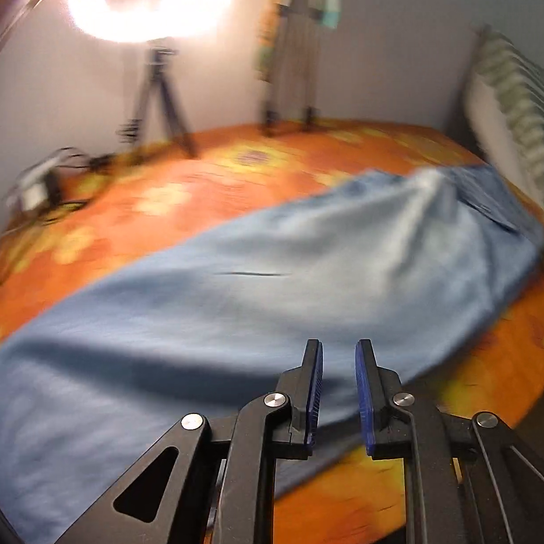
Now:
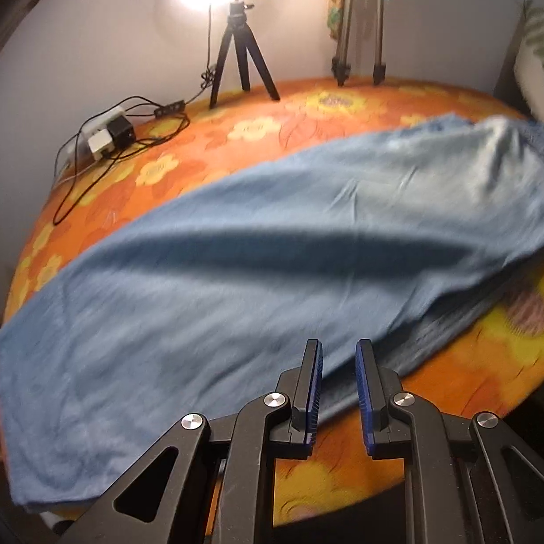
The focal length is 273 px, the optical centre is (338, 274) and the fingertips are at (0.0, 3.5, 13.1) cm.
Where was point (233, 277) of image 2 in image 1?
[118, 392]
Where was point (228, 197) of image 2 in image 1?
[119, 296]
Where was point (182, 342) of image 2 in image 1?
[86, 447]
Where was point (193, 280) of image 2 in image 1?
[91, 389]
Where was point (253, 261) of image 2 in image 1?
[131, 379]
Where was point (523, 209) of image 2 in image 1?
[443, 294]
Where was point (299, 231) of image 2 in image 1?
[161, 356]
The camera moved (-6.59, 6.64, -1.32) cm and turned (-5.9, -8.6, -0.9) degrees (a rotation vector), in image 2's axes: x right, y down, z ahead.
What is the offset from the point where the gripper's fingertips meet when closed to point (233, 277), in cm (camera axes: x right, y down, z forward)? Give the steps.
Same point in image 1: (118, 392)
Lens distortion: too large to triangulate
Depth ~ 17.7 cm
Right of the camera ~ -7.2 cm
Down from the camera ~ 0.1 cm
From the fingertips = (right, down, depth) - fingertips = (-7.2, 0.1, 17.7) - (0.0, 3.5, 13.1) = (-7.2, -3.4, 4.6) cm
Is that point where the fingertips would close? no
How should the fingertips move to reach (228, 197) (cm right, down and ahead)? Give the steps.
Same point in image 1: (119, 296)
Lens distortion: too large to triangulate
Depth ~ 22.5 cm
Right of the camera ~ -10.0 cm
Down from the camera ~ -7.0 cm
From the fingertips = (right, down, depth) - fingertips = (-10.0, -7.0, 22.5) - (0.0, 3.5, 13.1) = (-10.0, -10.5, 9.4) cm
Is that point where the fingertips would close? no
